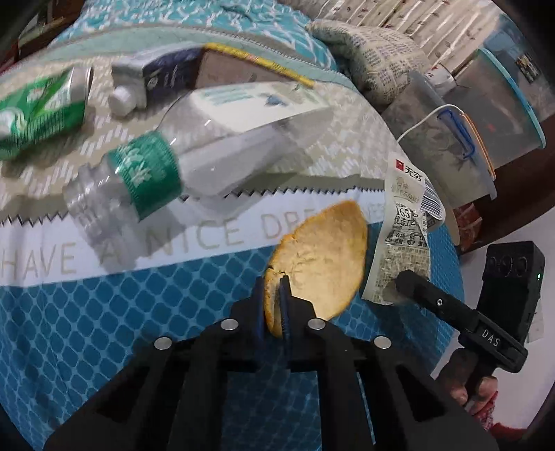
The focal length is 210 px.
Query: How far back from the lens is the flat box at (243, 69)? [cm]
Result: Roughly 16.1 cm.
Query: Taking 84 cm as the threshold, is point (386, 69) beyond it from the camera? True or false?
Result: false
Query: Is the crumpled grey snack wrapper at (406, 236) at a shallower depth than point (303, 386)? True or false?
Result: false
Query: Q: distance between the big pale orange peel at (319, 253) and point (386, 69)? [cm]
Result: Looks like 70.1 cm.
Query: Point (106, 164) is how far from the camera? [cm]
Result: About 6.9 cm from the camera.
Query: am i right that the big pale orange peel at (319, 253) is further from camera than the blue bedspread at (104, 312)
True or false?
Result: true
